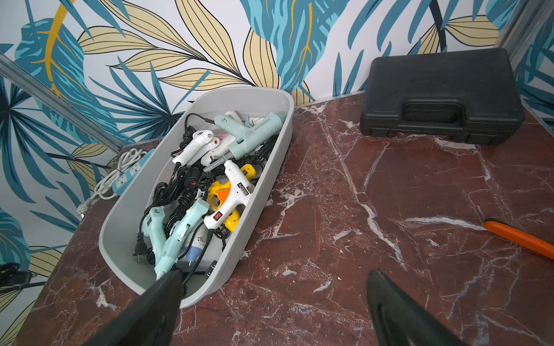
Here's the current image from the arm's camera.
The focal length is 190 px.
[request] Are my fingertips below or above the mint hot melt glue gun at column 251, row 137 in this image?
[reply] Below.
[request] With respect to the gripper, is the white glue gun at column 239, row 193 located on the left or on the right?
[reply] left
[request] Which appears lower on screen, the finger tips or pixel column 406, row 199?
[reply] The finger tips.
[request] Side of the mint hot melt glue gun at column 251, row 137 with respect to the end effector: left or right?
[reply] left
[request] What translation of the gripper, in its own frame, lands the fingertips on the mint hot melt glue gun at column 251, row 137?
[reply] Left 2.0 inches, down 1.9 inches, forward 14.4 inches.
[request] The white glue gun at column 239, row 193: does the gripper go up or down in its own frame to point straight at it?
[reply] Down.
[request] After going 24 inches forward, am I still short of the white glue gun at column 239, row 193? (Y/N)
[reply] N.
